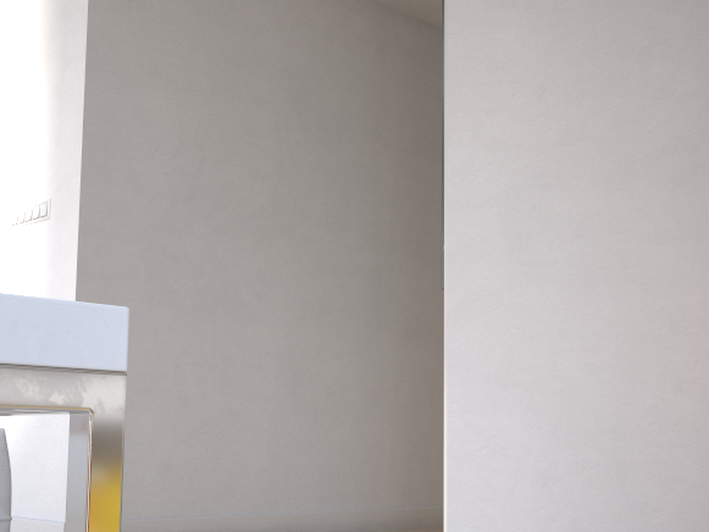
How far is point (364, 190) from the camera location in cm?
505

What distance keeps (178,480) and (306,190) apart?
55.5 inches

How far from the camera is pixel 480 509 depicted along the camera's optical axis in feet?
11.0

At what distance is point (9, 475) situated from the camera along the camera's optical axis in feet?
6.63

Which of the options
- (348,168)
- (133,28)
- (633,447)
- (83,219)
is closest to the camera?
(633,447)

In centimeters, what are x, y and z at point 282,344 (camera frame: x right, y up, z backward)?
(-31, -34, -460)

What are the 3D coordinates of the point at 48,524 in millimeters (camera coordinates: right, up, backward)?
(-1105, -931, -3855)

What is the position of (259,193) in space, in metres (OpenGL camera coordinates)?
(-0.40, 0.31, -4.61)

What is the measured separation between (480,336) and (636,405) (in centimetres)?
53

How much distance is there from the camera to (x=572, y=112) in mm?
3546

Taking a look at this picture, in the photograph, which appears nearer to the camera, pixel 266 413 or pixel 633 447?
pixel 633 447

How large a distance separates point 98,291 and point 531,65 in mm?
1753

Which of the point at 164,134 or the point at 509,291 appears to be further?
the point at 164,134

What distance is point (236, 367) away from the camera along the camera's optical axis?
4411 mm

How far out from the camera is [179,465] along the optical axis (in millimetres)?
4164

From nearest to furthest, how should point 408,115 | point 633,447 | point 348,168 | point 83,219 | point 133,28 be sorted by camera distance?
point 633,447
point 83,219
point 133,28
point 348,168
point 408,115

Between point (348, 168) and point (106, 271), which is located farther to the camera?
point (348, 168)

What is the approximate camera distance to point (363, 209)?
5.04 m

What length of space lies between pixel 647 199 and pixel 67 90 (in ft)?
7.17

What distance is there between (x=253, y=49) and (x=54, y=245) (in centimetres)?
125

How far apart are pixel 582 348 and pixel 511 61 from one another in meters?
0.96

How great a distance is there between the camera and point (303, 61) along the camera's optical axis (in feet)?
16.0

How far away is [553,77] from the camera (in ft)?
11.7
